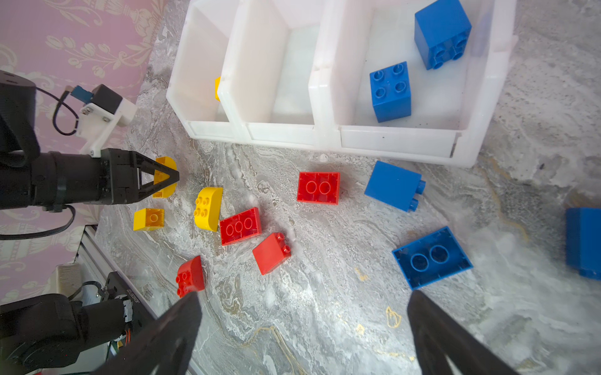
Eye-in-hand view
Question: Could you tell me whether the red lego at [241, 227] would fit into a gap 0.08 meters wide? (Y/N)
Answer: Y

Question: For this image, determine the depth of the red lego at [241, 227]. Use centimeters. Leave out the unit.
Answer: 28

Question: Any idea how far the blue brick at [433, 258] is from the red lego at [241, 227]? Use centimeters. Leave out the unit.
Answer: 22

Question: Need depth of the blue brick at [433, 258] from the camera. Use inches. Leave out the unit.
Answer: 7

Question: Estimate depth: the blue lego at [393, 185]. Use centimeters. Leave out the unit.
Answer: 18

